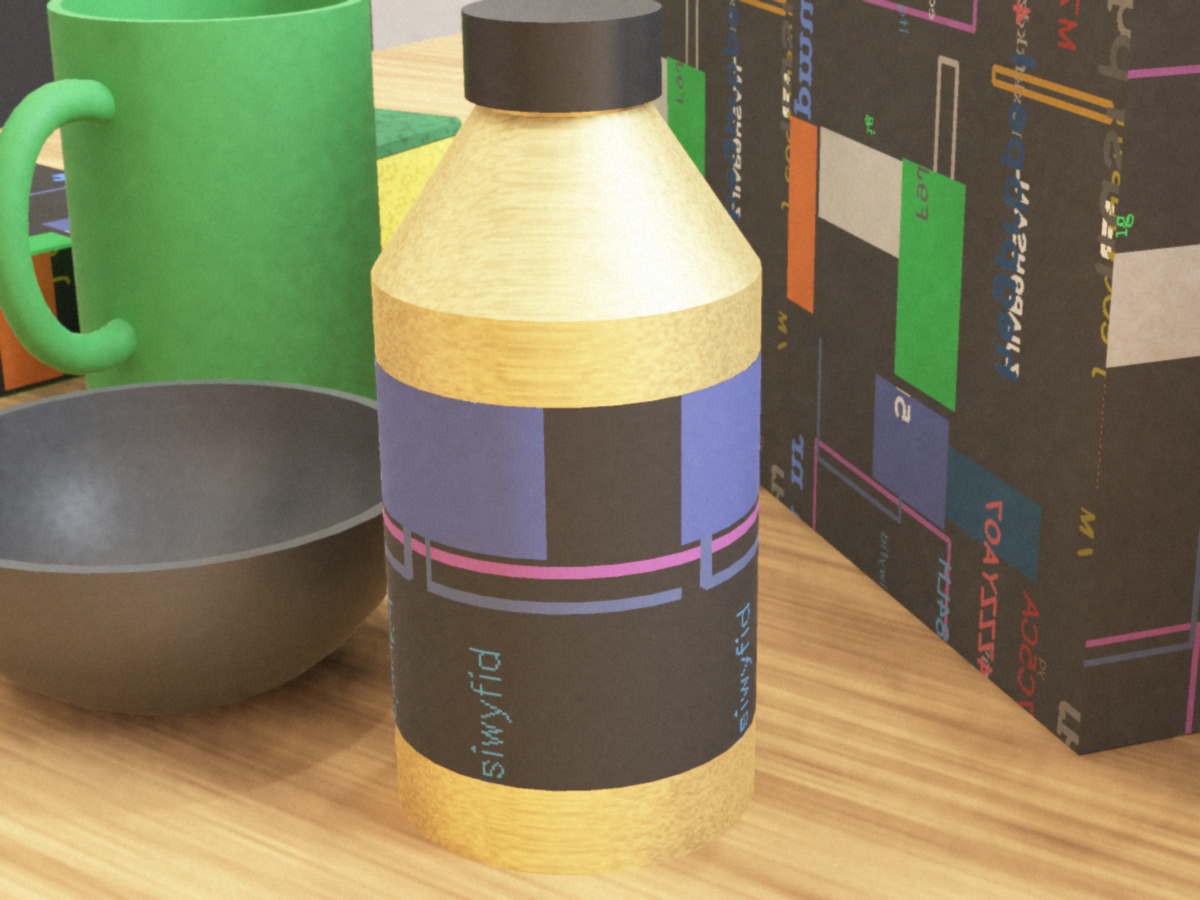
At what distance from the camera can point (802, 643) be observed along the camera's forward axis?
0.406 metres

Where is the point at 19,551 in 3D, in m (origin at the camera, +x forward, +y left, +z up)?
(0.414, 0.115, -0.020)

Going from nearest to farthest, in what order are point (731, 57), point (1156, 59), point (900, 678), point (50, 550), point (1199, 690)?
point (1156, 59) → point (1199, 690) → point (900, 678) → point (50, 550) → point (731, 57)

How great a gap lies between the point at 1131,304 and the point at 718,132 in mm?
166

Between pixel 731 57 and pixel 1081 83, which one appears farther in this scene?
pixel 731 57

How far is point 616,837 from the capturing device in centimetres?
32.7

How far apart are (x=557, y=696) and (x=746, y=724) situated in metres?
0.039

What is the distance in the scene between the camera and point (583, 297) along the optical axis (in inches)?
11.73

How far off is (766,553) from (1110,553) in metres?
0.111

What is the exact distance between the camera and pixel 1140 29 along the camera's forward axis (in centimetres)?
31.9

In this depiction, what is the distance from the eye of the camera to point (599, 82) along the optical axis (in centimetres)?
30.2

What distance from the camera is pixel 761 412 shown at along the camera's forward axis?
479 millimetres

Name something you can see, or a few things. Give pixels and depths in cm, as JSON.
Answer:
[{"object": "bowl", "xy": [184, 505], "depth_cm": 43.3}]

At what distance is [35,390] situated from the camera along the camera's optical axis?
1.839 feet

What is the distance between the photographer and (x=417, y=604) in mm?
325

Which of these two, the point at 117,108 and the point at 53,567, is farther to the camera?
the point at 117,108

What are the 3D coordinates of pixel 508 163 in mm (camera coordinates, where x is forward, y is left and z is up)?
(304, 13, 42)

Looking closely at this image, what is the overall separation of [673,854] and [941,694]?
76 mm
